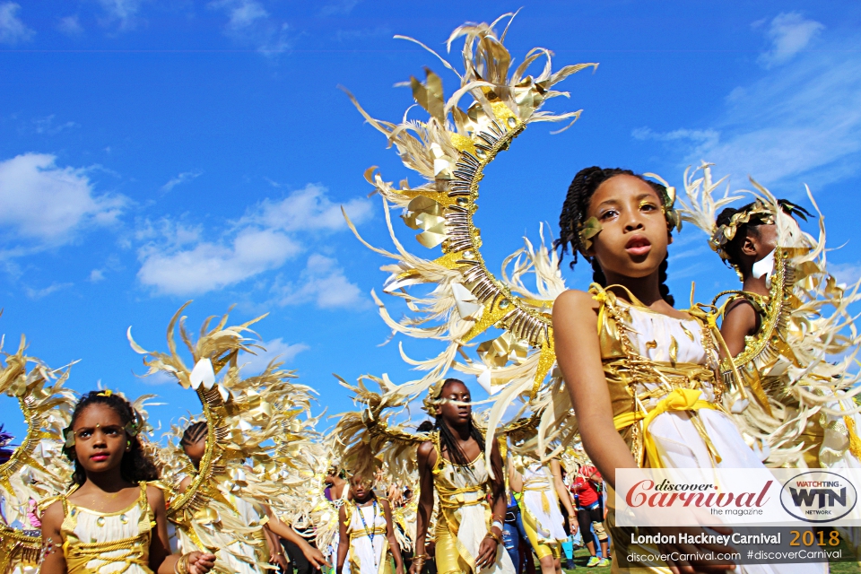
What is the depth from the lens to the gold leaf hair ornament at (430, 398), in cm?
741.8
